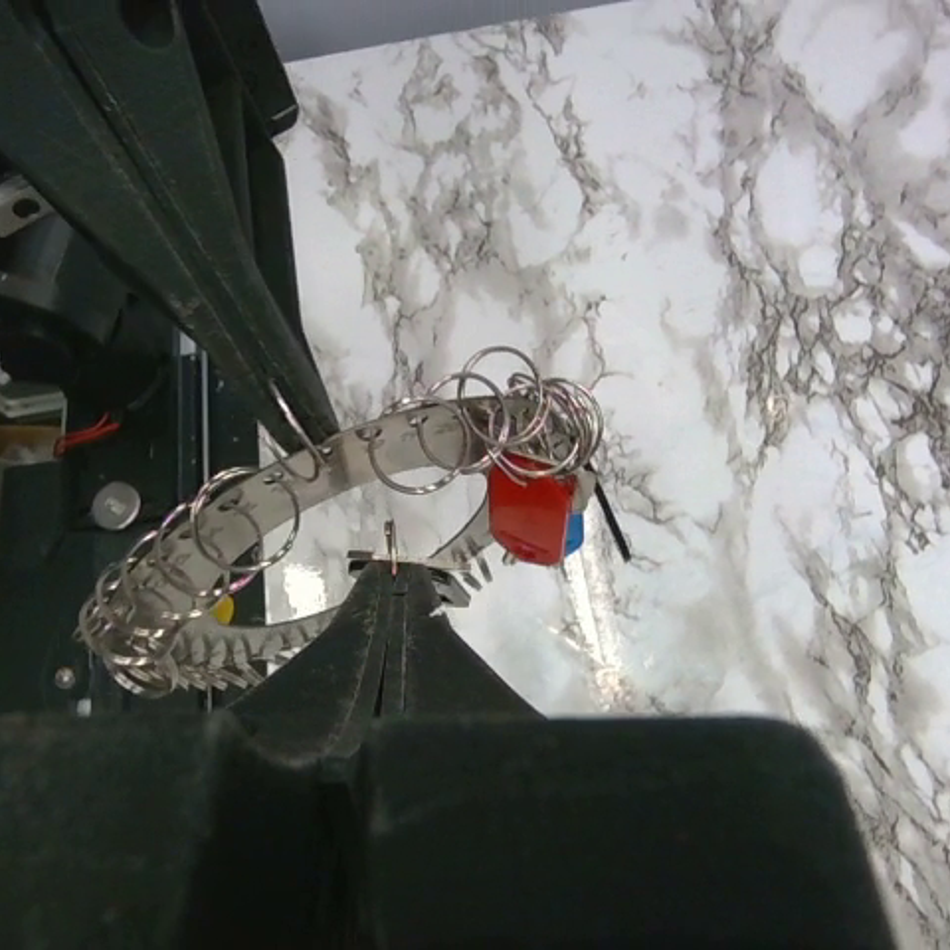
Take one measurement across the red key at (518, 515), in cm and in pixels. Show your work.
Actual span ≈ 1.8 cm
Edges: (489, 511), (567, 522)
Apparent span = √((567 − 489)² + (522 − 511)²) = 79 px
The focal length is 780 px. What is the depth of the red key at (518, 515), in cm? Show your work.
Depth = focal length × actual span ÷ apparent span = 780 × 1.8 ÷ 79 = 17.8 cm
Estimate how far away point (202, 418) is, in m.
0.48
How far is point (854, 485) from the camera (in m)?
0.42
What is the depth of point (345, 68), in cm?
57.2
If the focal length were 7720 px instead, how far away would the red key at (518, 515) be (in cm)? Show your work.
Depth = focal length × actual span ÷ apparent span = 7720 × 1.8 ÷ 79 = 175.9 cm
